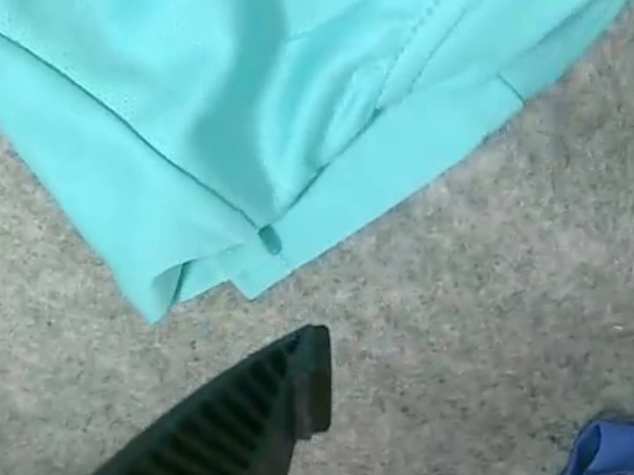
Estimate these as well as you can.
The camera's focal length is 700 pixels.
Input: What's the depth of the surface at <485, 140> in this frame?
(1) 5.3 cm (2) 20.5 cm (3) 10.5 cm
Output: (2) 20.5 cm
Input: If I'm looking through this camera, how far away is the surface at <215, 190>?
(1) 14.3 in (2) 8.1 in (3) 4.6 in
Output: (2) 8.1 in
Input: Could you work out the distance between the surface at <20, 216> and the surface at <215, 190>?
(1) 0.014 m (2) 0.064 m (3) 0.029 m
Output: (2) 0.064 m
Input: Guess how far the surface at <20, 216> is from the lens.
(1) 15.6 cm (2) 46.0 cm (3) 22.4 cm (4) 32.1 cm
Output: (3) 22.4 cm
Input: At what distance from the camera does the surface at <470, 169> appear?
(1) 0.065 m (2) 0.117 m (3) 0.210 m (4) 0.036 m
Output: (3) 0.210 m
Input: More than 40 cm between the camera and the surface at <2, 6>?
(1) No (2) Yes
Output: (1) No
